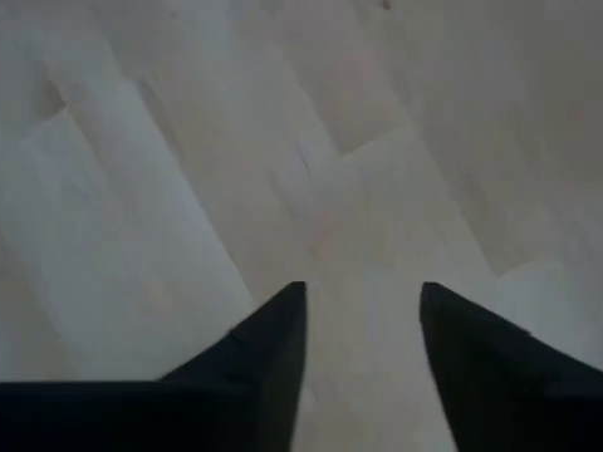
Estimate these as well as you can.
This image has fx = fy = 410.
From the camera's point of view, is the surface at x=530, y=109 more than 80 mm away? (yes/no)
Yes
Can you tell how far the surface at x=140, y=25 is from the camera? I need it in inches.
Around 9.4 in
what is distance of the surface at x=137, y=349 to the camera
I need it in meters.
Around 0.268 m
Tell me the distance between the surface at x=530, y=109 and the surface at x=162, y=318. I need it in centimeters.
Around 24.5 cm
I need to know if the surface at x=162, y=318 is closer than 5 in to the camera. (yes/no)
No
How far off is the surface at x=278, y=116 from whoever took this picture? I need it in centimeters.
Around 23.1 cm
